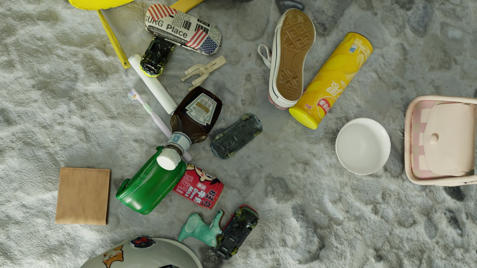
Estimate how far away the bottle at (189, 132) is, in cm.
65.1
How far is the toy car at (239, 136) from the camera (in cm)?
72.2
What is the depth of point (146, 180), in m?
0.63
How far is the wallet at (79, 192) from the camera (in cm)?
69.3
